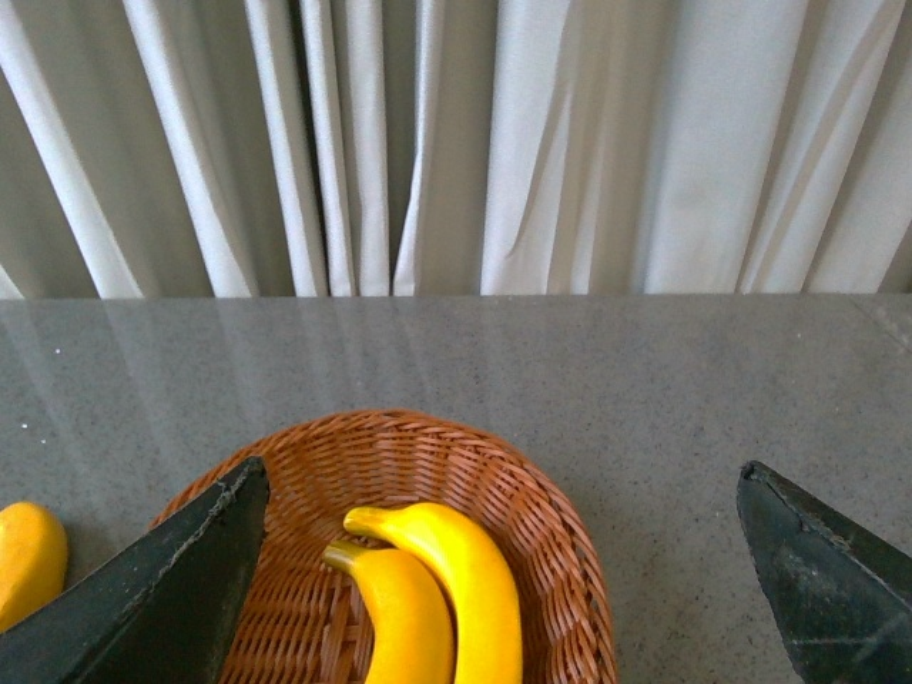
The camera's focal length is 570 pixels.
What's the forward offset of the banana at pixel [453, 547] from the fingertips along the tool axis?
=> 136 mm
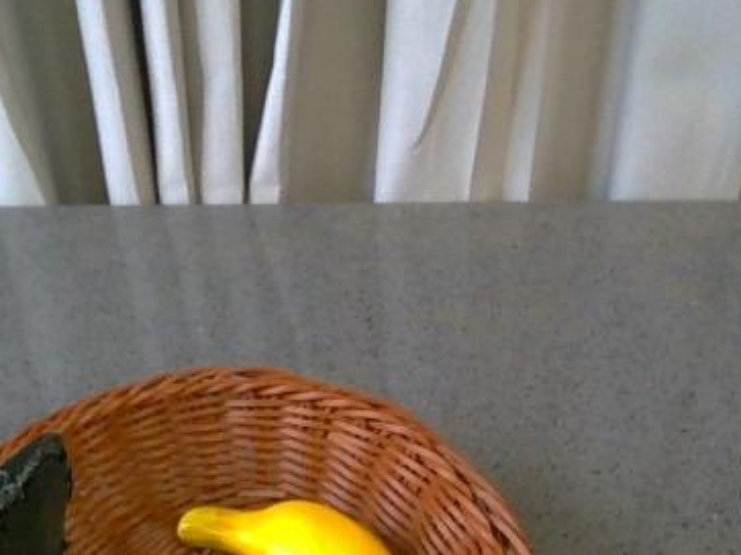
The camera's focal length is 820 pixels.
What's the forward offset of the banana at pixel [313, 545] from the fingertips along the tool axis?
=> 145 mm
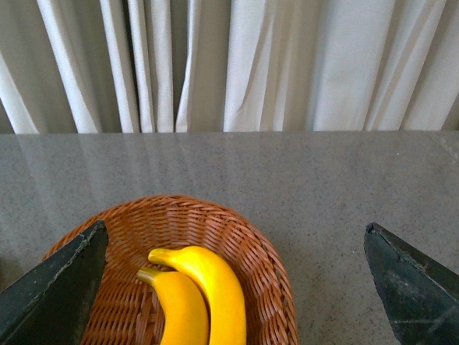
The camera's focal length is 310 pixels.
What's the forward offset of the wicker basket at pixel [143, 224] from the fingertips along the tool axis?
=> 205 mm
